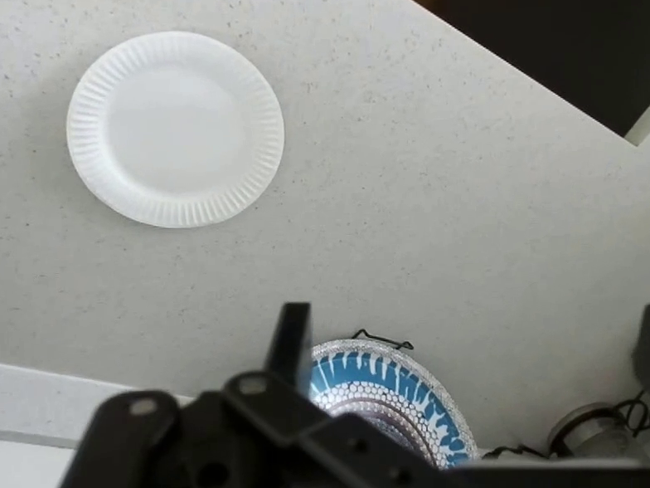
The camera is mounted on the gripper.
Question: Would you mind estimating how wide the white fluted paper plate @ (173, 132) is?
Answer: 223 mm

